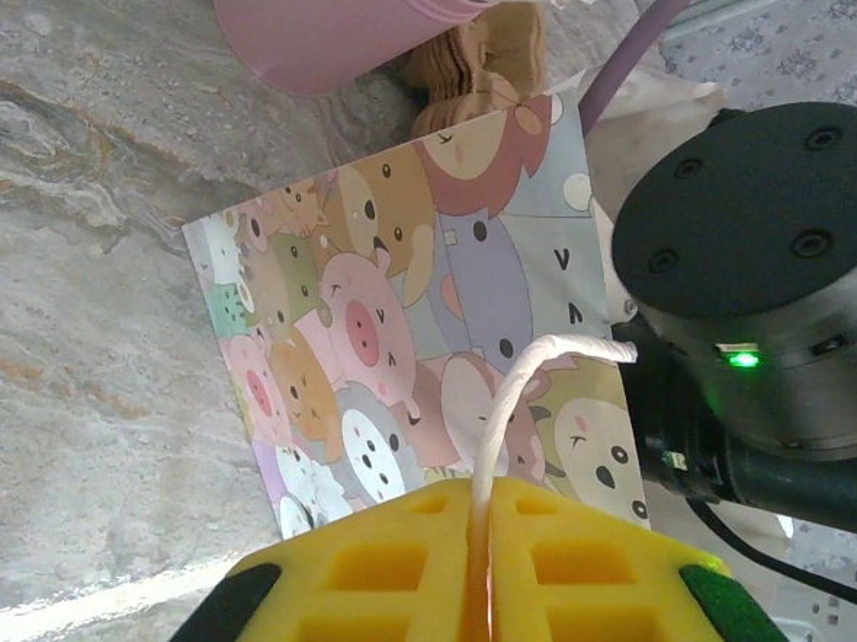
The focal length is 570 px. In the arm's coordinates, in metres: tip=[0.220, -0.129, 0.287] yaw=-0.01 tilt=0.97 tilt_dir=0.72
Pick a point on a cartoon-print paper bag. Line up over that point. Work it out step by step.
Cartoon-print paper bag: pixel (379, 289)
Spot straight below the gripper: (68, 416)
Error right in the image ≈ 0.053 m
Error up in the image ≈ 0.052 m
Image right, in the arm's axes = (cos(yaw), sin(yaw)) = (cos(-0.01), sin(-0.01)) = (1.000, -0.010)
Image up, in the arm's axes = (-sin(yaw), cos(yaw)) = (0.010, 1.000)
Move = error right * image right + error up * image up = 0.053 * (1.000, -0.010) + 0.052 * (0.010, 1.000) = (0.054, 0.051) m
Target = tip + move = (0.220, -0.129) + (0.054, 0.051) = (0.274, -0.078) m
Distance to move = sqrt(0.054^2 + 0.051^2) = 0.074 m
Lined up before the move (within 0.02 m)? 0.074 >= 0.02, so no
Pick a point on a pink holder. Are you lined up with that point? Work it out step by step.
Pink holder: pixel (314, 16)
Spot straight below the gripper: (68, 416)
Error right in the image ≈ 0.078 m
Error up in the image ≈ 0.214 m
Image right, in the arm's axes = (cos(yaw), sin(yaw)) = (cos(-0.01), sin(-0.01)) = (1.000, -0.010)
Image up, in the arm's axes = (-sin(yaw), cos(yaw)) = (0.010, 1.000)
Move = error right * image right + error up * image up = 0.078 * (1.000, -0.010) + 0.214 * (0.010, 1.000) = (0.080, 0.213) m
Target = tip + move = (0.220, -0.129) + (0.080, 0.213) = (0.300, 0.084) m
Distance to move = sqrt(0.080^2 + 0.213^2) = 0.228 m
Lined up (within 0.02 m)? 0.228 >= 0.02, so no
